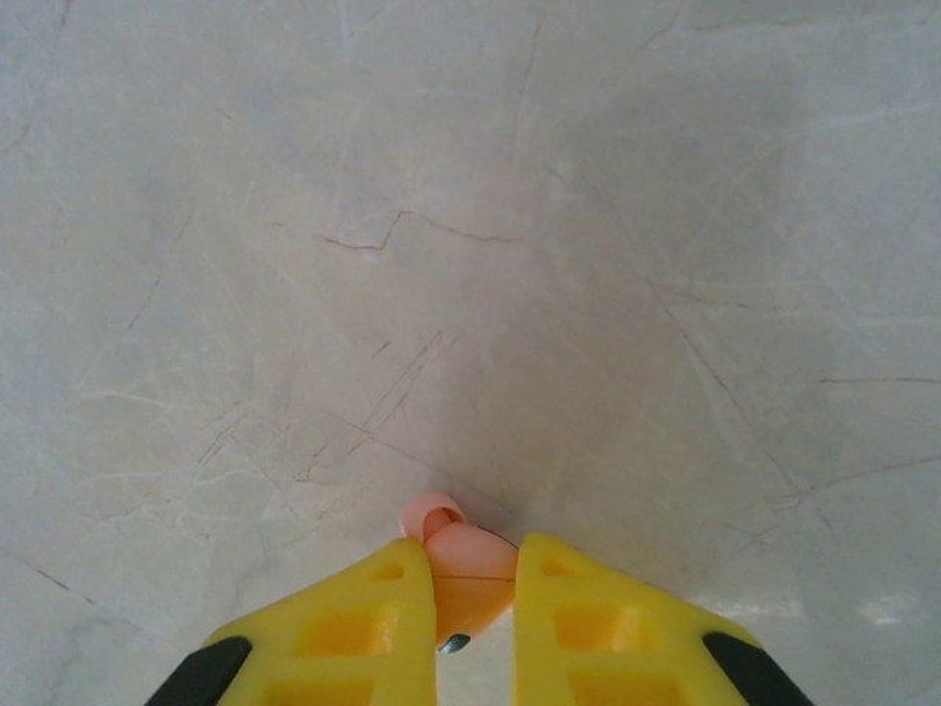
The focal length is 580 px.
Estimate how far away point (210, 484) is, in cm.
11.4
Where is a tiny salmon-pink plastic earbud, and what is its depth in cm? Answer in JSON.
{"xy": [472, 562], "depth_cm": 8.5}
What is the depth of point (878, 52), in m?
0.064
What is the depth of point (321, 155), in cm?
8.7
